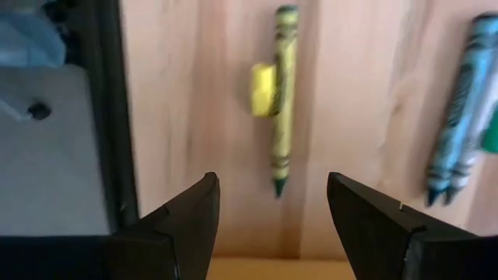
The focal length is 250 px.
Horizontally in the image, the blue crayon at (478, 59) is, relative to the yellow stub, to the right.
If the robot picked up the blue crayon at (478, 59), it would carry it to the yellow crayon at (282, 105) by moving it to the left in the frame.
Vertical direction of the yellow crayon at (282, 105) from the blue crayon at (478, 59) in the frame: down
